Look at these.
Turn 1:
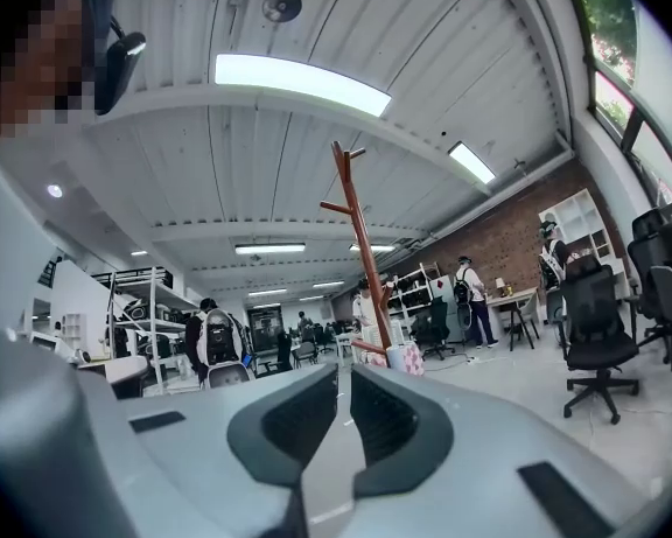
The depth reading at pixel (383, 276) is 5.81 metres.
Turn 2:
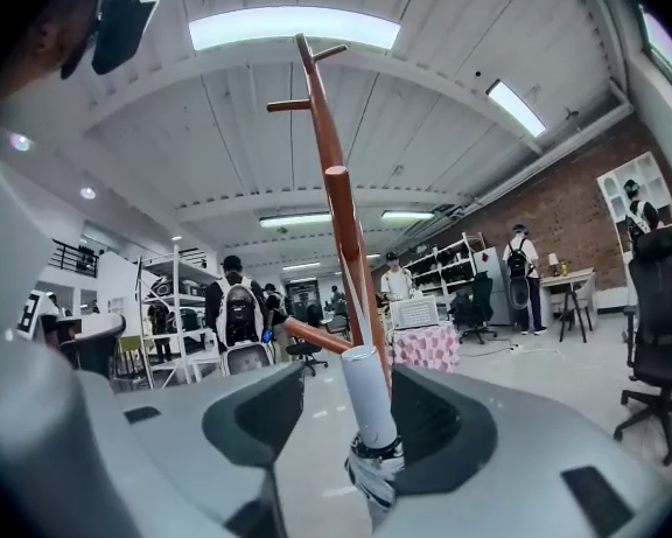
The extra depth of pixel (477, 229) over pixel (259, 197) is 0.87 metres.
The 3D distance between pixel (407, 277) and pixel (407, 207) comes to 2.09 metres.
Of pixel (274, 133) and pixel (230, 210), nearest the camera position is pixel (274, 133).
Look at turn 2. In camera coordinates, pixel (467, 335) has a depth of 2.77 metres.
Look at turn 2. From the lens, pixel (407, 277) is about 2.50 metres away.
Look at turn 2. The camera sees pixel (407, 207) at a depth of 3.77 metres.
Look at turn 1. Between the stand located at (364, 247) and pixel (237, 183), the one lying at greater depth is pixel (237, 183).
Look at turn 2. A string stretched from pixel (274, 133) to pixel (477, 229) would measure 4.48 metres.
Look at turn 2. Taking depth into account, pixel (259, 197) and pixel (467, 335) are 4.44 metres apart.
